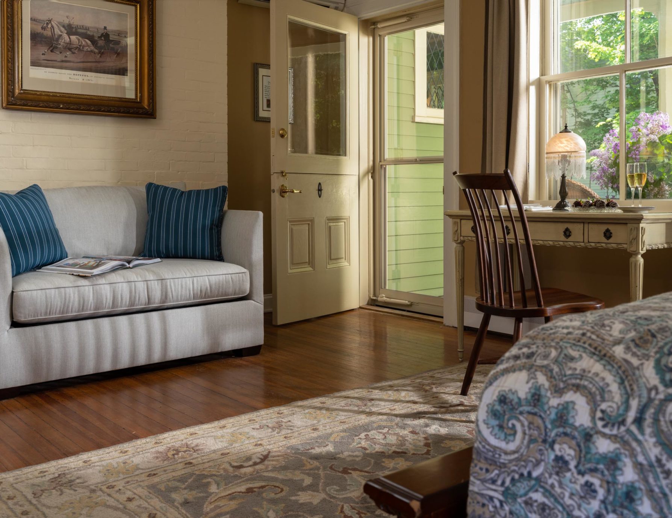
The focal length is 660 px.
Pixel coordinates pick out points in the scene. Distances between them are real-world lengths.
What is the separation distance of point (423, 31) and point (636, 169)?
2.27m

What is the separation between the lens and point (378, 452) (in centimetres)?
213

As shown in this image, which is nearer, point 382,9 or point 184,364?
point 184,364

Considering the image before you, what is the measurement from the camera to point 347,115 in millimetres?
4766

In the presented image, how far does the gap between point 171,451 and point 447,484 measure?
5.04 feet

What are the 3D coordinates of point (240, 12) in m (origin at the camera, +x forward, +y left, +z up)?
(4.70, 0.68, 1.75)

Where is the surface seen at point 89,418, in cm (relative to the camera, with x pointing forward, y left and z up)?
(250, 93, -60)

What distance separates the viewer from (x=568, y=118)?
377 centimetres

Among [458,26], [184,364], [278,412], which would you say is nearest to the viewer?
[278,412]

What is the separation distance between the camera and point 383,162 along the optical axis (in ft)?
16.3

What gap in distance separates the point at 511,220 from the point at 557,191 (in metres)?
1.43

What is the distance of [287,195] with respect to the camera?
429 centimetres

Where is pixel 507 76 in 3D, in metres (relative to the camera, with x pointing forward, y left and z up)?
(3.75, -0.97, 1.03)

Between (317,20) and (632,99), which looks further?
(317,20)

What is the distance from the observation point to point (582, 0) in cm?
367

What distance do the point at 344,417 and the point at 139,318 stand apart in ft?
3.87

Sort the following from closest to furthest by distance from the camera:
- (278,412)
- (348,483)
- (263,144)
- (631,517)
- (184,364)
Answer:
1. (631,517)
2. (348,483)
3. (278,412)
4. (184,364)
5. (263,144)

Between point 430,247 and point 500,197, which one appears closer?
point 500,197

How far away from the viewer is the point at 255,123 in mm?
4848

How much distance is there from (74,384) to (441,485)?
8.45ft

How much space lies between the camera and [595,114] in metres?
3.62

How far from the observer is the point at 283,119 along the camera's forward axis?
168 inches

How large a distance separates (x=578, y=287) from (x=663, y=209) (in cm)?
64
